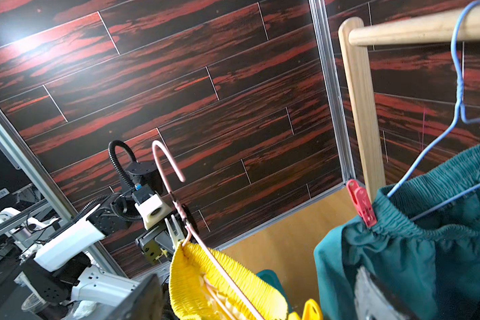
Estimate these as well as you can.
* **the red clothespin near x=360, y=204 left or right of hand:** right
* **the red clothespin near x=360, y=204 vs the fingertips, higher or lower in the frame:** higher
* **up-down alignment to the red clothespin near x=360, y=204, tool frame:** down by 7.5 cm
